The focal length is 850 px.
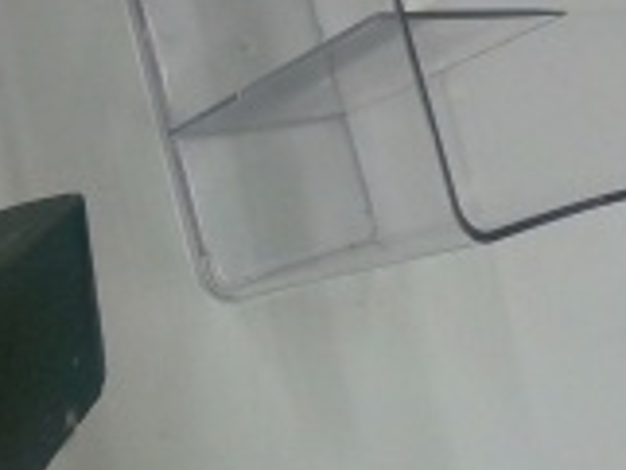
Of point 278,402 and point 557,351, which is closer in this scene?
point 278,402

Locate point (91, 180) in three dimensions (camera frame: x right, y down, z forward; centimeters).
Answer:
(-4.9, -1.3, 19.8)

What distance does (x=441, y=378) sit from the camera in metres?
0.25

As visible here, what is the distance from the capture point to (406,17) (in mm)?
142

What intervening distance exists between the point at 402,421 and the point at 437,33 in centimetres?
11.6

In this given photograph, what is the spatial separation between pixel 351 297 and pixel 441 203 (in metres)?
0.10

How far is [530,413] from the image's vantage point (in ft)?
0.88

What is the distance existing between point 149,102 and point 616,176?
0.11 meters

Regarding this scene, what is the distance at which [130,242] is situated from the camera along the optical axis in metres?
0.20

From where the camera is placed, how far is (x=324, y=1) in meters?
0.16

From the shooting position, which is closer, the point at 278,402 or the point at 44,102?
the point at 44,102

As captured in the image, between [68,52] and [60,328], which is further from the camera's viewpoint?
[68,52]

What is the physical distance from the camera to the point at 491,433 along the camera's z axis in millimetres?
256

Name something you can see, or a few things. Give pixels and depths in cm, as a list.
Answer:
- box (382, 17): 14.4 cm

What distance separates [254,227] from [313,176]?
0.177 ft

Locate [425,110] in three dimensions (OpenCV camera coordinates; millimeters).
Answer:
(19, -21, 141)

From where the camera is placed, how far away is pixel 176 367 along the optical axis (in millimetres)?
202

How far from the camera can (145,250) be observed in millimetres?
203
